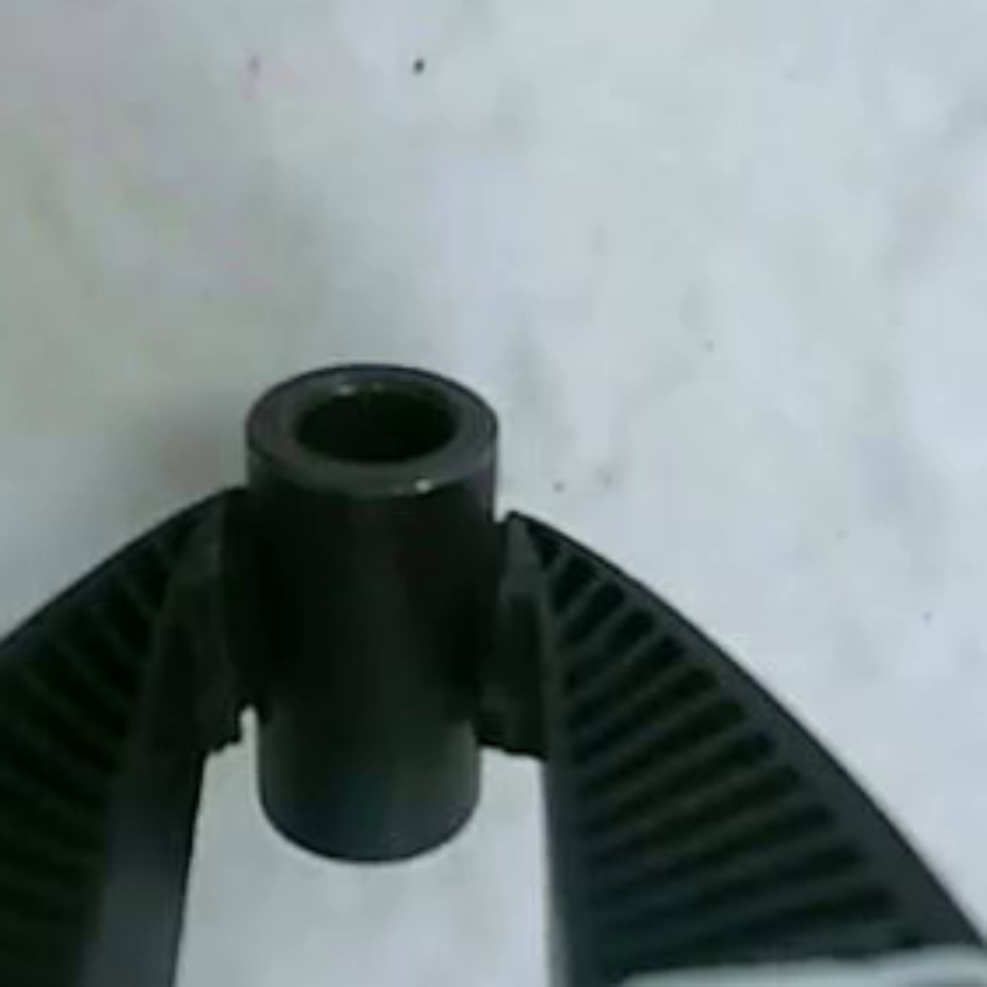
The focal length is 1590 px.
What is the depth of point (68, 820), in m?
0.092
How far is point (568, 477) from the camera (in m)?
0.141
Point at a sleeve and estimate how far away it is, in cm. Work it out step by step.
Pixel: (372, 694)
Edges: (370, 365), (389, 861)
Apparent size = sqrt((389 - 370)^2 + (861 - 365)^2) = 496 px
Physical size ≈ 3.9 cm
Depth = focal length * physical size / apparent size = 1590 * 3.9 / 496 = 12.5 cm
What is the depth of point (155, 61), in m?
0.134
